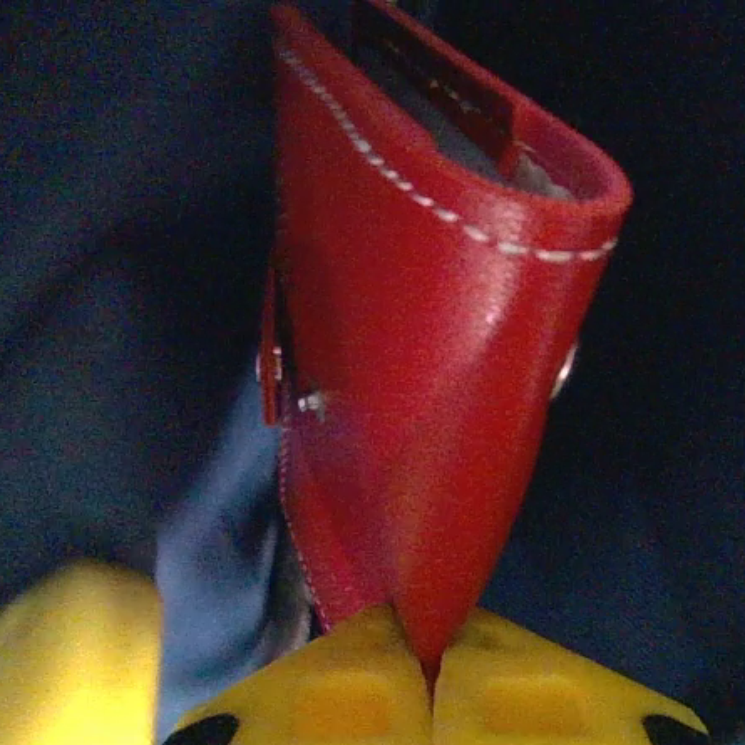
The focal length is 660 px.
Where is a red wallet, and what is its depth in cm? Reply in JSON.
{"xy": [452, 218], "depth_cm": 5.5}
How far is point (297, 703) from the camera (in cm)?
6.8
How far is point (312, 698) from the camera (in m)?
0.069
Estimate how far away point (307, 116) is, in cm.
7.0
